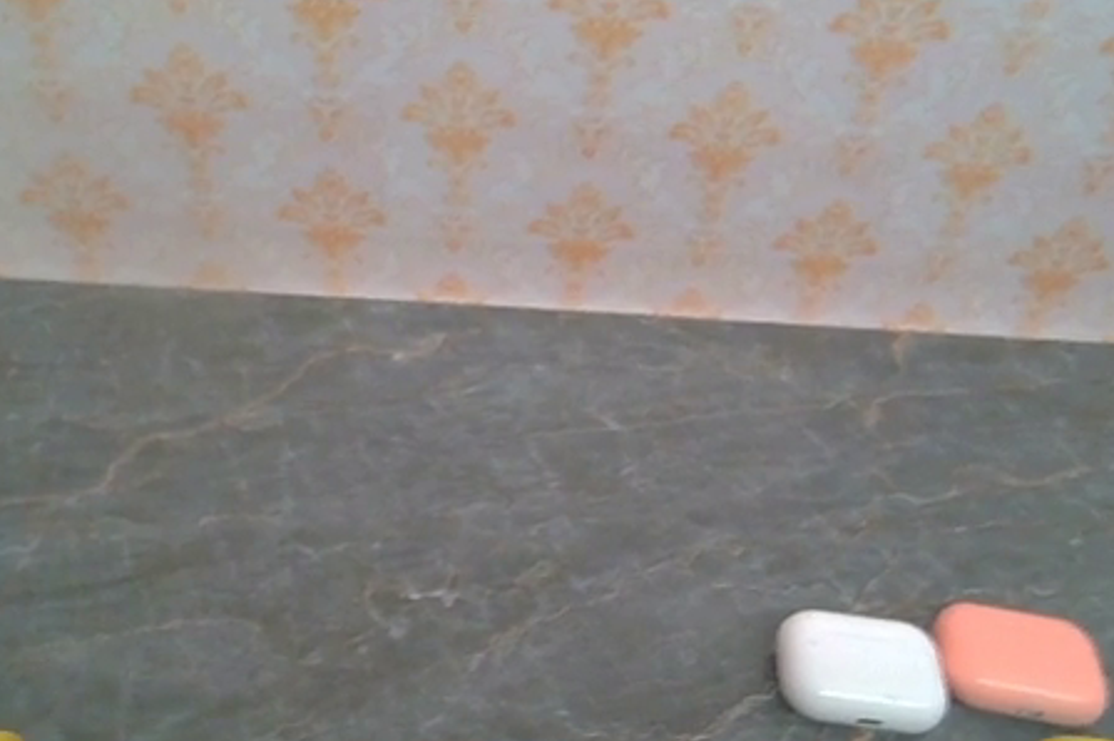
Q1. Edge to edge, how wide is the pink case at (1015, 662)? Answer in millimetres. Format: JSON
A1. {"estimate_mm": 60}

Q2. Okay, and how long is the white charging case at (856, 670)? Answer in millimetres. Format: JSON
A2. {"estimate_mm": 60}

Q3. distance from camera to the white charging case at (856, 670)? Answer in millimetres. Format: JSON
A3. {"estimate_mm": 351}

